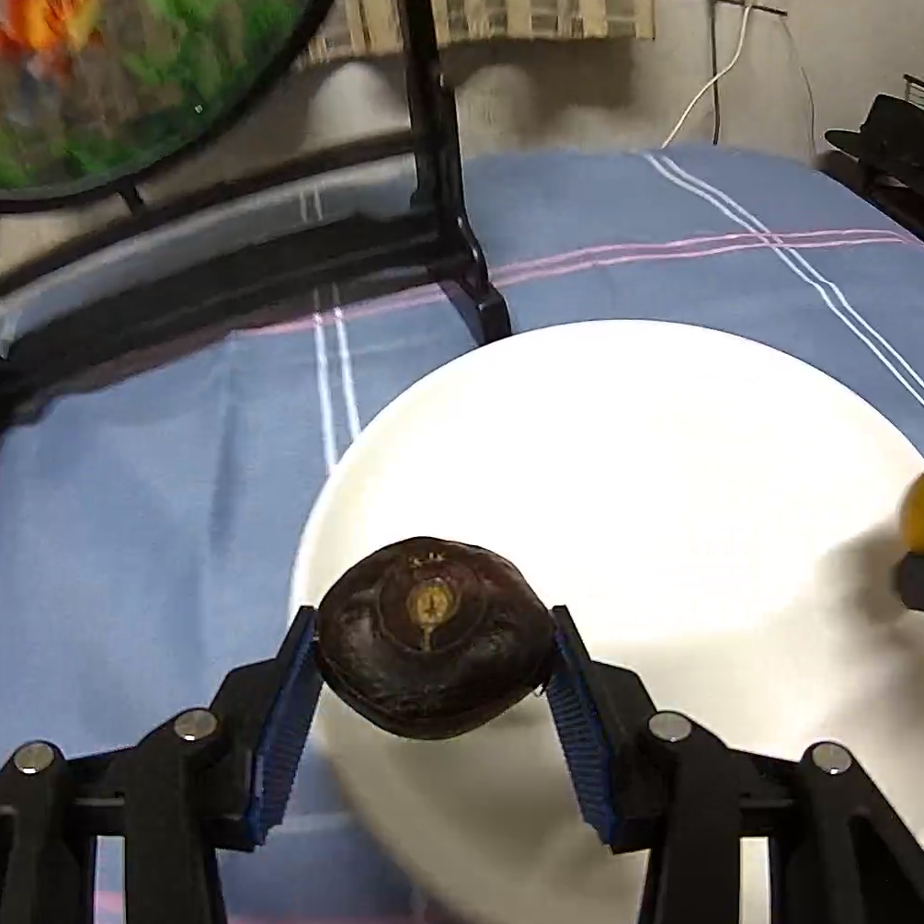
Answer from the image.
Horizontally in the image, is the blue cloth near (131, 560) on the left or the right of the big white plate near (683, 485)?
a. right
b. left
b
Suppose the fingers open to 19 mm. Is the dark brown fruit near (432, 635) narrow enough to slip between them?
a. Yes
b. No
b
which way does the dark brown fruit near (432, 635) move in the image to get to the big white plate near (683, 485), up or down?
a. up
b. down
a
Is the dark brown fruit near (432, 635) closer to the camera than the blue cloth near (131, 560)? Pick closer if so, farther if not.
a. farther
b. closer
b
